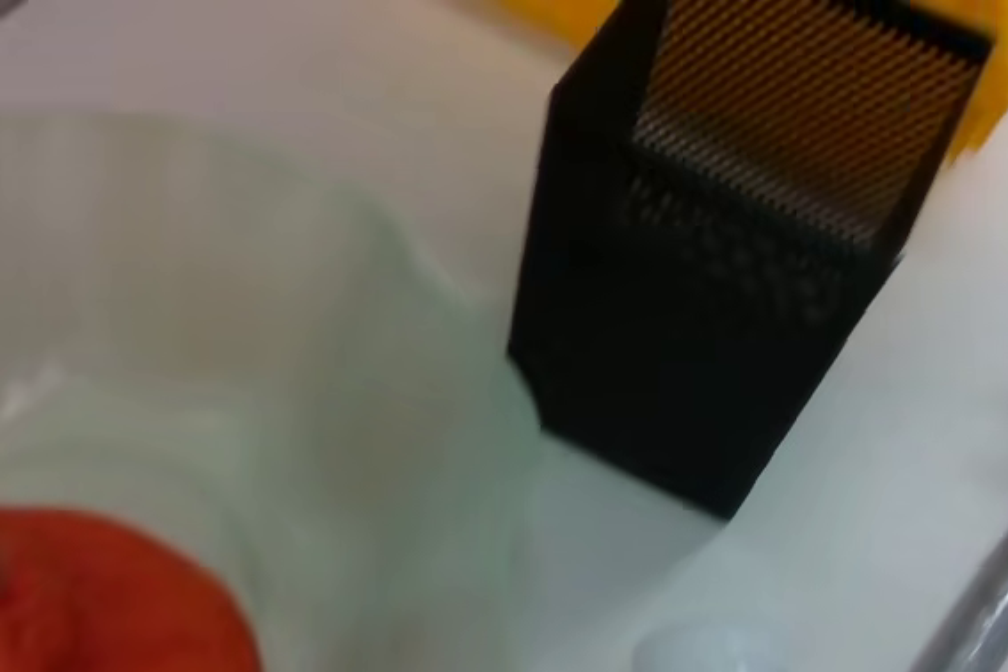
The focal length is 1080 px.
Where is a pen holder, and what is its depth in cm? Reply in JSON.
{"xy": [747, 301], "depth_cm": 21.8}
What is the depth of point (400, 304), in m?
0.249
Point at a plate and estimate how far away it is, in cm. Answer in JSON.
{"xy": [269, 409], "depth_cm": 27.8}
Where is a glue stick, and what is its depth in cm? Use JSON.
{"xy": [980, 639], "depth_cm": 26.6}
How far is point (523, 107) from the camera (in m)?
0.353
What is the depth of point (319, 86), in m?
0.346
